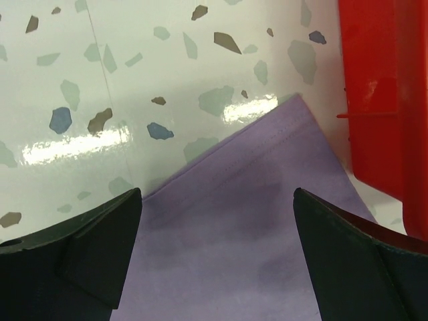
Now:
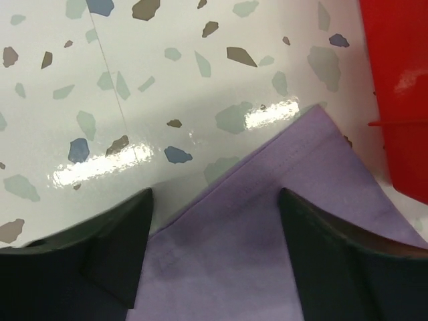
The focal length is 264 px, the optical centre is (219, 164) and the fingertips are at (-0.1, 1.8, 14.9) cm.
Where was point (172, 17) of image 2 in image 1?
out of view
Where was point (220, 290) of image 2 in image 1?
[195, 264]
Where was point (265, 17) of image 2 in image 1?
[253, 7]
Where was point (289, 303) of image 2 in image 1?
[260, 285]
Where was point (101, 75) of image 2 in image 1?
[88, 46]
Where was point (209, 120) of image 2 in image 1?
[192, 100]
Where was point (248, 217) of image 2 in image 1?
[226, 193]
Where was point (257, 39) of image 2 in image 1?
[243, 28]
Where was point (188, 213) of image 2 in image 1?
[169, 186]
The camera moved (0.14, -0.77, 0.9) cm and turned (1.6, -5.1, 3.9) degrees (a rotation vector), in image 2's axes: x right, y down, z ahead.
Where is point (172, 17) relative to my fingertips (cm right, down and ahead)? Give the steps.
Match in image 1: out of view, so can't triangulate
Depth by eye ≈ 14.1 cm
Right of the camera = (x - centre x) × depth / focal length = (172 - 219) × 14.1 / 264 = -2.5 cm
Down from the camera = (y - centre y) × depth / focal length = (17 - 164) × 14.1 / 264 = -7.9 cm
From the fingertips = (right, down, depth) - fingertips = (-2.5, -7.9, 14.1) - (-0.1, 1.8, 14.9) = (-2.4, -9.7, -0.8) cm
Between the fingers? no
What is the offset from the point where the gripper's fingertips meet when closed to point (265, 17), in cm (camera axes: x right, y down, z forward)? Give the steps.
Match in image 1: (253, 7)
Lens distortion: small
Corrected for the turn = (253, 7) rotated by (-1.6, 5.1, -3.9) degrees = (266, 12)
Shift in y = 12 - 17 = -5 px, too small to triangulate
Depth by eye ≈ 14.1 cm
Right of the camera ≈ 2.5 cm
Down from the camera ≈ -8.0 cm
From the fingertips = (right, down, depth) - fingertips = (2.5, -8.0, 14.1) - (-0.1, 1.8, 14.9) = (2.6, -9.8, -0.8) cm
Between the fingers? no
